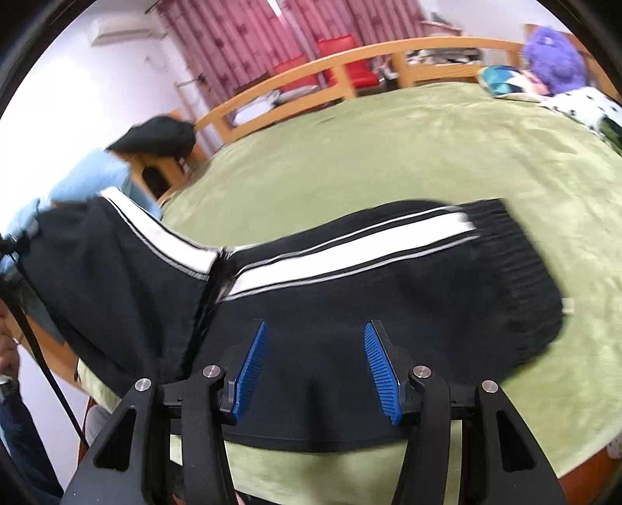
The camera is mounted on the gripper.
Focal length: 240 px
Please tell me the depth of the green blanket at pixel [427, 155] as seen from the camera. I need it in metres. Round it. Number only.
0.38

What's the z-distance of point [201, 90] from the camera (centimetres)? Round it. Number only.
191

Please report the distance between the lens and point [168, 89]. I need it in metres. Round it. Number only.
1.52

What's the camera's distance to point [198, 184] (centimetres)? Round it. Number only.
90

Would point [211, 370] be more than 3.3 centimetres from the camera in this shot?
yep

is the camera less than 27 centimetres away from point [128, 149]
nope

